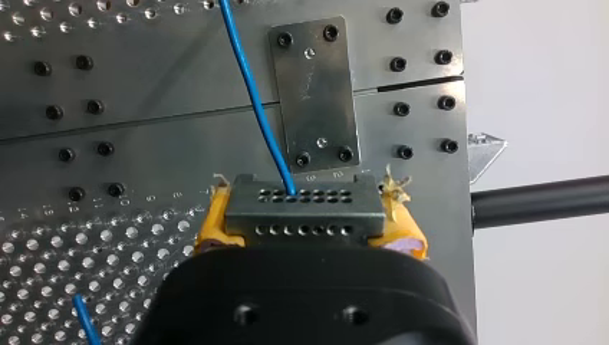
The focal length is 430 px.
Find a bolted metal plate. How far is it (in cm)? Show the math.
Position in the image: (312, 58)
Edges: (306, 22), (327, 168)
Apparent span = sqrt((327 - 306)^2 + (168 - 22)^2) = 148 px
Physical span: about 9.9 cm
Distance = focal length * physical span / apparent span = 430 * 9.9 / 148 = 28.8 cm
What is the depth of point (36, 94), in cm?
30.7
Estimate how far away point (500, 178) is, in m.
0.354
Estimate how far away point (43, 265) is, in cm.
34.0
